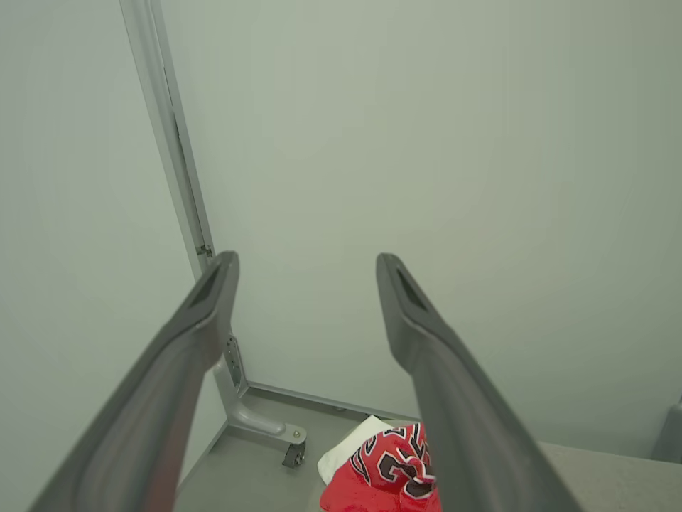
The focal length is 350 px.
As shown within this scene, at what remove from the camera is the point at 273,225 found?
2.549ft

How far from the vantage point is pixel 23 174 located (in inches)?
15.72

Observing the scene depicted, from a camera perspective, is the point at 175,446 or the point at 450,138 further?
the point at 450,138

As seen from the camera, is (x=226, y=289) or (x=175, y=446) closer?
(x=175, y=446)

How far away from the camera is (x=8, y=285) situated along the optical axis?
1.278ft

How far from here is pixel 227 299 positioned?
0.088 metres

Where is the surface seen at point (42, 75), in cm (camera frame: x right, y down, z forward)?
(-40.9, -25.0, 41.0)

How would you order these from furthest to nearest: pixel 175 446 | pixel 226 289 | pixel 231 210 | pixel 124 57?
pixel 231 210, pixel 124 57, pixel 226 289, pixel 175 446

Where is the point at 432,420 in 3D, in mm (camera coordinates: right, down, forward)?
(18, 32, 72)

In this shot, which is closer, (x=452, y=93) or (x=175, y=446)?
(x=175, y=446)

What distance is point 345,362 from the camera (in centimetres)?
87.4

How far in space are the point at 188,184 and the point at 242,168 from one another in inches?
5.10

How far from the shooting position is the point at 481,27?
536 millimetres

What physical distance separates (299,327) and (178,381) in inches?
32.60

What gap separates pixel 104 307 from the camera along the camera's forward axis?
20.71 inches

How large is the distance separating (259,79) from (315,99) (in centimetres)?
12.5

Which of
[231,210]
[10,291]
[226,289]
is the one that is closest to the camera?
[226,289]

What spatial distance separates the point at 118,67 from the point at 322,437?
929 millimetres

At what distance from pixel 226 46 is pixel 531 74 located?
54.0cm

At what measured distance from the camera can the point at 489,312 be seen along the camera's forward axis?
71.6 cm

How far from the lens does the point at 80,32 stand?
0.459 metres

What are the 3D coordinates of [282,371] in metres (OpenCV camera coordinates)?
(-0.161, 0.319, 0.955)

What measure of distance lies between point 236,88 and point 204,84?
0.080 meters
